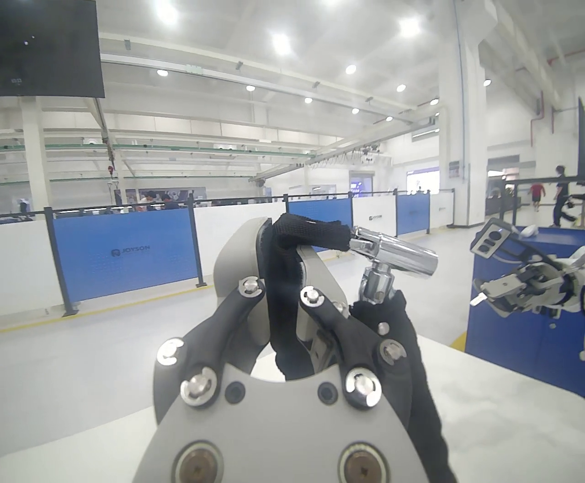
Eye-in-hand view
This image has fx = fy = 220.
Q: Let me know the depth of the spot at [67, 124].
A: 4482 millimetres
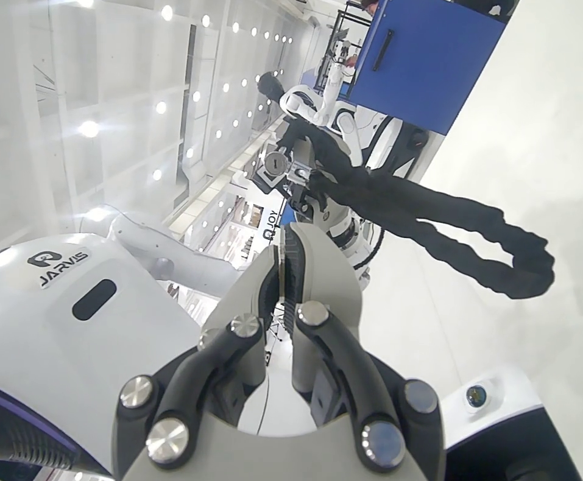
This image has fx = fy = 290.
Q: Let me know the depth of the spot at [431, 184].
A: 690 millimetres
